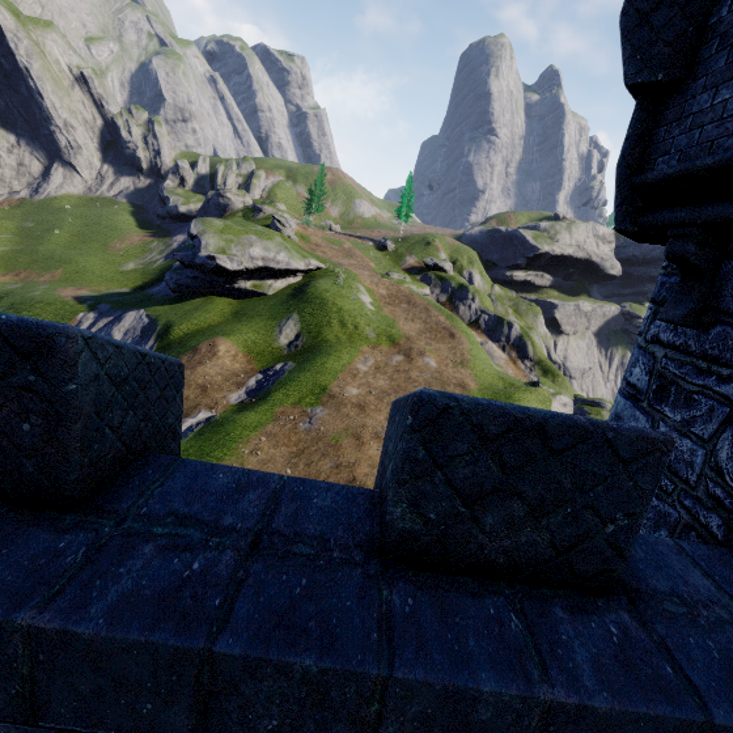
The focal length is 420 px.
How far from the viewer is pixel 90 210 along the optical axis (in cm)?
6932

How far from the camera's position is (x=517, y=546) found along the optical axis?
224 centimetres

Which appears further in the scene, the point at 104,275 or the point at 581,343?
the point at 581,343

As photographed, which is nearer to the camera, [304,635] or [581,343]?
[304,635]

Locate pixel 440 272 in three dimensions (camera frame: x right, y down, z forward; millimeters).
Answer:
(10391, -13121, 57661)

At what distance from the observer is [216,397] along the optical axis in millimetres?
30145

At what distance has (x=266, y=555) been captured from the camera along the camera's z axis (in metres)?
2.20

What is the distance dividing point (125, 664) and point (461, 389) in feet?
98.8

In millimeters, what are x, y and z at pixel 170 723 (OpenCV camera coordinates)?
(-814, 1489, 1816)

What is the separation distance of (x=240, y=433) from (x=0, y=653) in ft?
77.6

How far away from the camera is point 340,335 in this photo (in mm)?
36049

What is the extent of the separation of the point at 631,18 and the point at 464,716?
18.9 feet

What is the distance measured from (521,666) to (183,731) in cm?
146

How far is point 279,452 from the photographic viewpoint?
23.5 m

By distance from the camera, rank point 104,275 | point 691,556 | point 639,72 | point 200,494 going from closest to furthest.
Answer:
1. point 200,494
2. point 691,556
3. point 639,72
4. point 104,275

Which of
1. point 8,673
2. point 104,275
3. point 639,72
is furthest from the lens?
point 104,275

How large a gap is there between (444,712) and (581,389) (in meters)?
77.2

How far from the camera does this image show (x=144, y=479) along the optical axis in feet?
8.61

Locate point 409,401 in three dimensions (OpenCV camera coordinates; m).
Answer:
(0.23, 0.18, 2.19)

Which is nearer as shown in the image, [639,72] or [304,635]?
[304,635]

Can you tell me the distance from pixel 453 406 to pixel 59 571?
1912mm

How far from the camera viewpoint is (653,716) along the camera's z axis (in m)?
1.70

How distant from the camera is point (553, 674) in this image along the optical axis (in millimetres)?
1791
